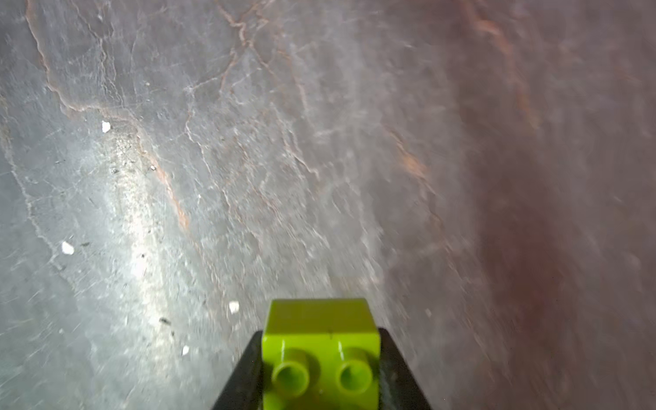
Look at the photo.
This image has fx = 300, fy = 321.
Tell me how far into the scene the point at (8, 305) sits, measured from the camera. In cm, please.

about 19.0 centimetres

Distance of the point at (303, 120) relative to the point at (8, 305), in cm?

about 22.7 centimetres

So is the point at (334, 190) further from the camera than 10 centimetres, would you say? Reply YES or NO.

YES

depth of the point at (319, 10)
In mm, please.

about 199 millimetres

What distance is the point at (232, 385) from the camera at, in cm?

about 7.0 centimetres

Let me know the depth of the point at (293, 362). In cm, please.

about 7.5 centimetres

